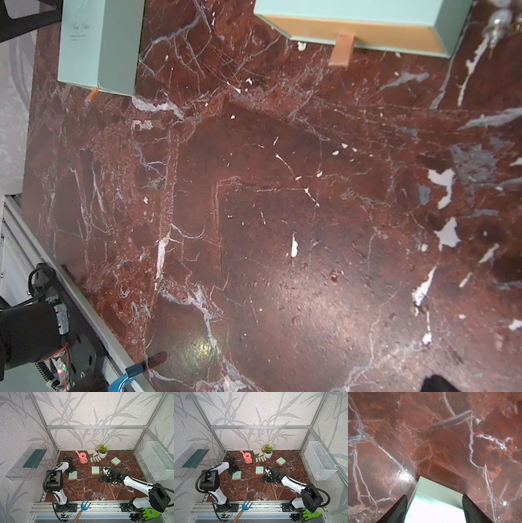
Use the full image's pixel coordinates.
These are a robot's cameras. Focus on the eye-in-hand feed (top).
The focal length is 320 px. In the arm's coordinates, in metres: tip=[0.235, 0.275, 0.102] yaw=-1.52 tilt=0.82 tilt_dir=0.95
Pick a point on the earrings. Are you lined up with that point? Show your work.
Earrings: pixel (502, 20)
Spot straight below the gripper: (376, 311)
Offset right in the image ≈ 0.053 m
Offset up in the image ≈ 0.121 m
Image right, in the arm's axes = (cos(yaw), sin(yaw)) = (cos(-1.52), sin(-1.52)) = (0.051, -0.999)
Image up, in the arm's axes = (-sin(yaw), cos(yaw)) = (0.999, 0.051)
Move = offset right × image right + offset up × image up = 0.053 × (0.051, -0.999) + 0.121 × (0.999, 0.051) = (0.124, -0.047) m
New position = tip + move = (0.235, 0.275) + (0.124, -0.047) = (0.359, 0.228) m
Length of the move = √(0.124² + (-0.047)²) = 0.133 m
Lined up (within 0.02 m)? 0.133 ≥ 0.02, so no
